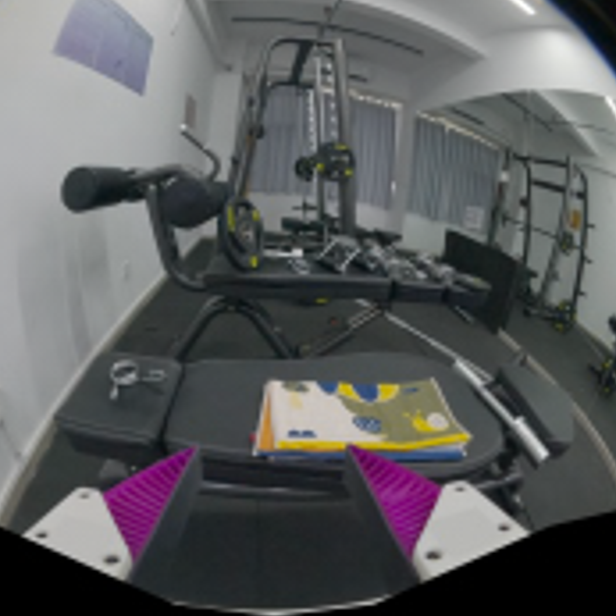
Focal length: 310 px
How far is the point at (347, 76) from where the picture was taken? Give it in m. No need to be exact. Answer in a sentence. From where the picture was taken, the point at (347, 76) is about 2.0 m away.
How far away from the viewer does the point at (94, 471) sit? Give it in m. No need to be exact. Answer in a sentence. In camera coordinates, the point at (94, 471) has a depth of 0.8 m.
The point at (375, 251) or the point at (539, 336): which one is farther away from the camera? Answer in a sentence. Given the point at (375, 251) and the point at (539, 336), the farther one from the lens is the point at (539, 336).
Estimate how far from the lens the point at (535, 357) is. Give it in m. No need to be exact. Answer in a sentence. The point at (535, 357) lies at roughly 2.1 m from the camera.
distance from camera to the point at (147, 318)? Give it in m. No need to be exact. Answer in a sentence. By my estimate, the point at (147, 318) is 1.9 m from the camera.
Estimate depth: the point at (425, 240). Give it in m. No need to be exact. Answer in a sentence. From the viewpoint of this photo, the point at (425, 240) is 5.2 m away.
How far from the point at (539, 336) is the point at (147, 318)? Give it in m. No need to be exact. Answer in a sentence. From the point at (147, 318) to the point at (539, 336) it is 3.6 m.
